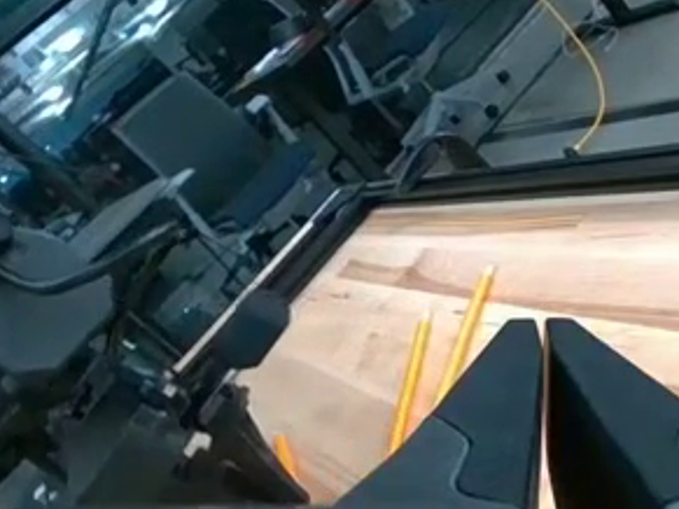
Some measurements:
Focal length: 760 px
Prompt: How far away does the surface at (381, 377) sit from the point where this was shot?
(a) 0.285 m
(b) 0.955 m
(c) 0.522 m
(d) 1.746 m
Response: c

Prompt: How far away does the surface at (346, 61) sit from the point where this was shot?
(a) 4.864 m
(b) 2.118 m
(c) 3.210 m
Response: c

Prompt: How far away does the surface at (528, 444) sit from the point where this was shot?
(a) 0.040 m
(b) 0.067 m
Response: b

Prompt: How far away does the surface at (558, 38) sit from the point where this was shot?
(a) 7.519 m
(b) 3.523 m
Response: b

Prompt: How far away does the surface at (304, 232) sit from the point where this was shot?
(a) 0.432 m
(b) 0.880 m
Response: b

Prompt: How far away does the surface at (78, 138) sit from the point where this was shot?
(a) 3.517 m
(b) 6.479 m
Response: a

